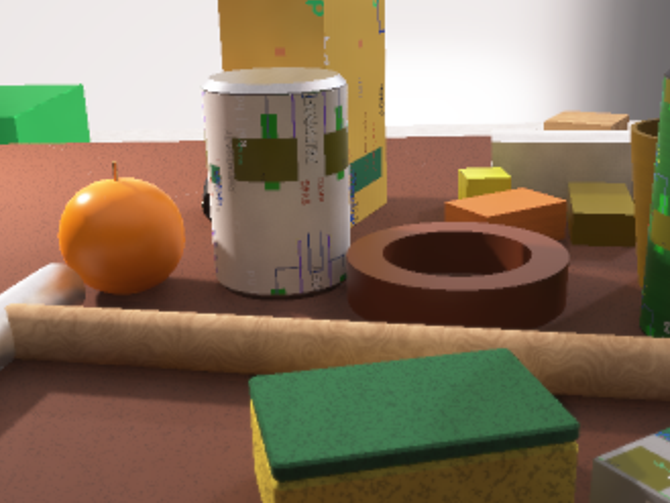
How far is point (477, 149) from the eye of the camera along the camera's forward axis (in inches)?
32.68

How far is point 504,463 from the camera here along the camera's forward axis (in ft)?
0.87

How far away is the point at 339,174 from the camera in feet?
1.55

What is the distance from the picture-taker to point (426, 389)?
29.3 cm

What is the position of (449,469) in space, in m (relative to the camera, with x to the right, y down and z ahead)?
(0.033, 0.063, 0.263)

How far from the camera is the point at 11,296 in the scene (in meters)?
0.42

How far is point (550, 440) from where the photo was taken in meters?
0.27

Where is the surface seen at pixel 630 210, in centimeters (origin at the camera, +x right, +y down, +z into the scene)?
(17.7, -2.4, 55.0)

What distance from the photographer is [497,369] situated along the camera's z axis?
1.003 ft

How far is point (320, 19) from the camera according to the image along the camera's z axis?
53.4cm

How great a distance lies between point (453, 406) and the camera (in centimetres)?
28.1

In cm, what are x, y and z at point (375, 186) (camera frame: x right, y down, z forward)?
(2.8, -4.4, 63.5)
